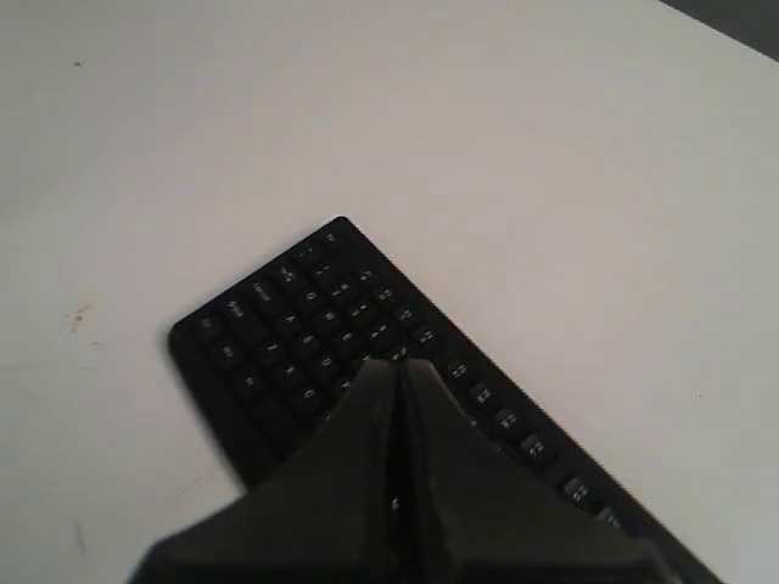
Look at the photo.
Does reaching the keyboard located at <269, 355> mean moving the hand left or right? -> Confirmed: left.
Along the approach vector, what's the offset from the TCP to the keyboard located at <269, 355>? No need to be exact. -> Approximately 0.21 m.
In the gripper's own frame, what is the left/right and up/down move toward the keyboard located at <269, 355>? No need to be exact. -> Go 0.07 m left and 0.10 m down.
